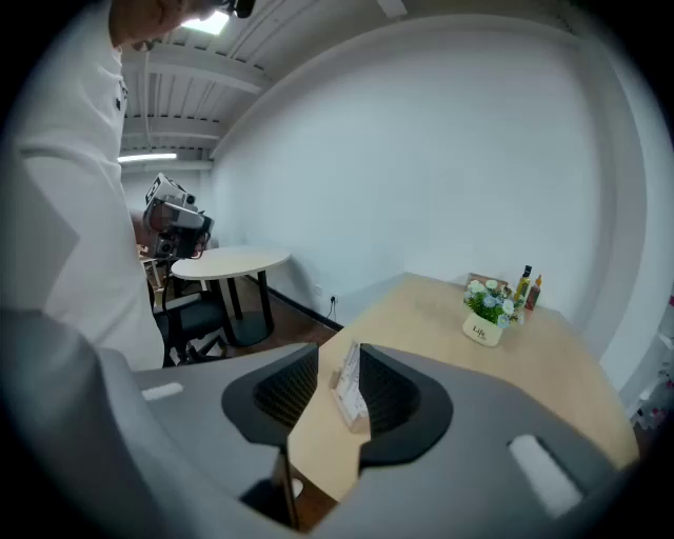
the surface at (371, 290) depth from viewpoint (centimeters) = 114.2
the surface at (277, 231) range from camera (centimeters) = 166.8
the surface at (336, 141) vs the surface at (295, 141) nearer = surface at (336, 141)
the surface at (345, 178) distance to camera (centimeters) = 104.3
estimated depth of the surface at (341, 358) (centimeters) = 34.5
